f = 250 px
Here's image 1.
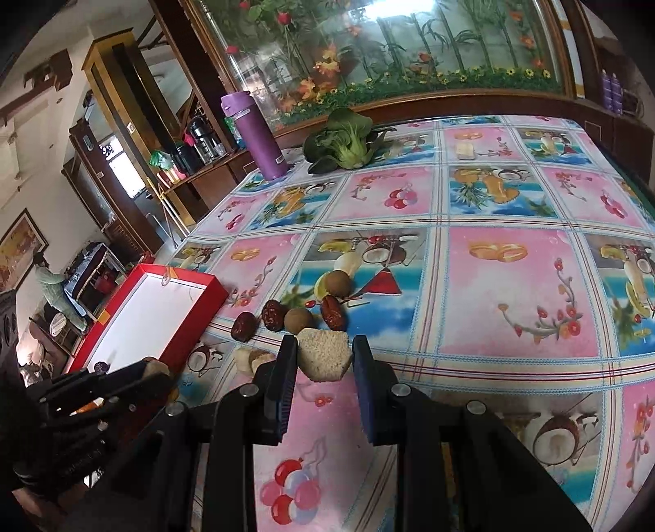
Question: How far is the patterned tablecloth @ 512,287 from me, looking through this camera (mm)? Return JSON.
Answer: {"value_mm": 148}

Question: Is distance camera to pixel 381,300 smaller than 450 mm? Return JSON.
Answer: {"value": true}

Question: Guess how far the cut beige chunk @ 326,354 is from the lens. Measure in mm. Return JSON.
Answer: {"value_mm": 112}

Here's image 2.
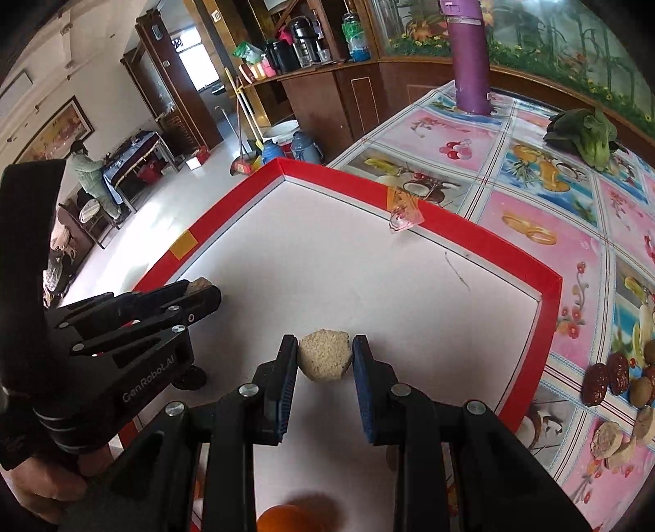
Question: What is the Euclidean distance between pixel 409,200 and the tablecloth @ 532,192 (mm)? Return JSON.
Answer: {"value_mm": 152}

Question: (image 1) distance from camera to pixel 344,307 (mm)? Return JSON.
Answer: {"value_mm": 199}

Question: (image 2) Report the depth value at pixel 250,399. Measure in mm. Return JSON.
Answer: {"value_mm": 73}

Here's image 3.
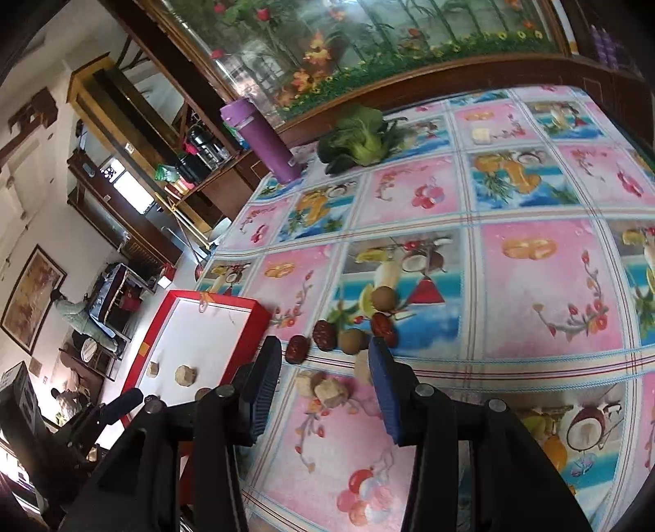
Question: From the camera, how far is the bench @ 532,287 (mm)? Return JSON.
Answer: {"value_mm": 146}

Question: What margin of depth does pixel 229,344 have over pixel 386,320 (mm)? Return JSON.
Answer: {"value_mm": 94}

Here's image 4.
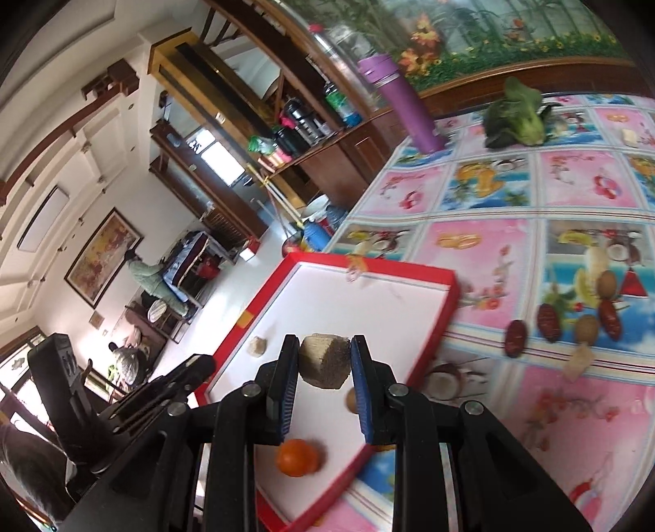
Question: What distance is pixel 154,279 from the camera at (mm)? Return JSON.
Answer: {"value_mm": 3118}

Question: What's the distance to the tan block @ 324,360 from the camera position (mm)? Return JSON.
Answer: {"value_mm": 110}

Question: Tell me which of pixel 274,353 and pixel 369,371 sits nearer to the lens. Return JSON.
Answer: {"value": "pixel 369,371"}

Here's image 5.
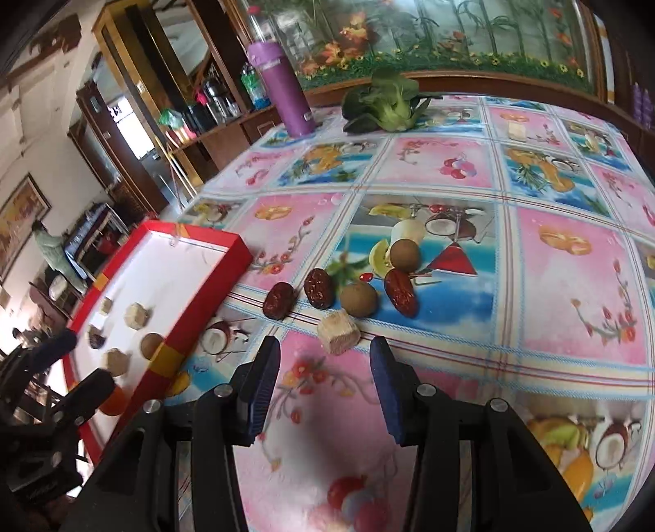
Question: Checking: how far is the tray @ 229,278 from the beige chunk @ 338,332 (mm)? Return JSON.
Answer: {"value_mm": 122}

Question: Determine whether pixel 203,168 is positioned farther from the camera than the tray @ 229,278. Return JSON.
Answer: {"value": true}

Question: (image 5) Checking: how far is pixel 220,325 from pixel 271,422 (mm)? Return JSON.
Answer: {"value_mm": 94}

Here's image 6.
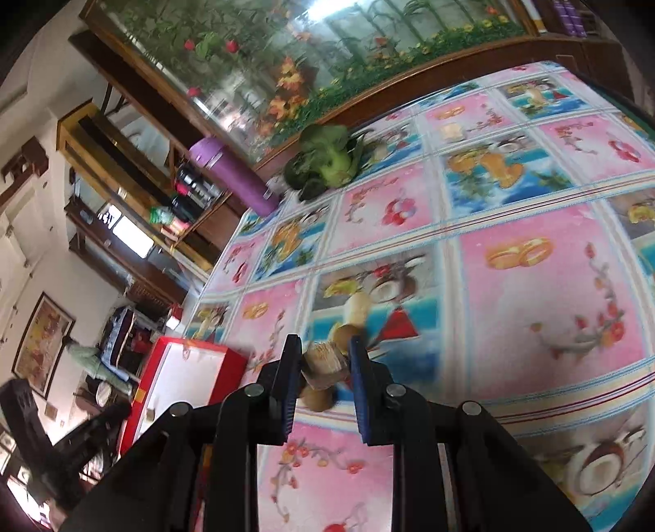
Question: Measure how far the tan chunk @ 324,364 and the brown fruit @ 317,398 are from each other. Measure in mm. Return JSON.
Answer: {"value_mm": 66}

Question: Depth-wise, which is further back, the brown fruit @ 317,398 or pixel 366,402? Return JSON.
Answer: {"value": "brown fruit @ 317,398"}

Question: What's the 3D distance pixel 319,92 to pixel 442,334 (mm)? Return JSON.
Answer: {"value_mm": 1311}

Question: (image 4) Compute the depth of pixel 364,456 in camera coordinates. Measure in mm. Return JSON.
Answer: {"value_mm": 144}

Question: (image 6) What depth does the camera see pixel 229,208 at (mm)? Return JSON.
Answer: {"value_mm": 1427}

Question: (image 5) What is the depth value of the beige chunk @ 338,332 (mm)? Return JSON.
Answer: {"value_mm": 130}

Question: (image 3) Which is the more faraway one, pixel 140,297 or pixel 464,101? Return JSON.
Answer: {"value": "pixel 140,297"}

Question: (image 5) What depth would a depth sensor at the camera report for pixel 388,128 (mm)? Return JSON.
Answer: {"value_mm": 319}

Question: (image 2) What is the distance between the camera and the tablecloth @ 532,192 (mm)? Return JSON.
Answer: {"value_mm": 173}

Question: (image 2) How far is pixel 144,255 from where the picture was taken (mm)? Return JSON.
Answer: {"value_mm": 1814}

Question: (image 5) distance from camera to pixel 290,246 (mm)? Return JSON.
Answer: {"value_mm": 224}

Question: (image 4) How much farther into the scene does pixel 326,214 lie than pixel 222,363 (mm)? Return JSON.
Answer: {"value_mm": 1360}

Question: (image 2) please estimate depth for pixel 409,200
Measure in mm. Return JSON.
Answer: {"value_mm": 153}

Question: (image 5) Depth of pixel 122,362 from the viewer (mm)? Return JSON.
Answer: {"value_mm": 177}

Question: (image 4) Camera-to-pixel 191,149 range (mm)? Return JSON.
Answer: {"value_mm": 2998}

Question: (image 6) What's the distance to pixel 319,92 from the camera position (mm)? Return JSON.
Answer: {"value_mm": 1027}

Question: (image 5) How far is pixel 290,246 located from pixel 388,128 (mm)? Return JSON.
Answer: {"value_mm": 247}

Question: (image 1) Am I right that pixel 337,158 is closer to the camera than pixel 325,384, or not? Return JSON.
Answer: {"value": false}

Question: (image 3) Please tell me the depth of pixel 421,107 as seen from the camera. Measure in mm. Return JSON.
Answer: {"value_mm": 407}

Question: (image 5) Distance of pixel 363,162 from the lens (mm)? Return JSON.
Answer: {"value_mm": 284}

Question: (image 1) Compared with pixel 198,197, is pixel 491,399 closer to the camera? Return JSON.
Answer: {"value": true}

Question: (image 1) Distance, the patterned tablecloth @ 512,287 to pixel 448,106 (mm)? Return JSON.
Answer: {"value_mm": 1138}

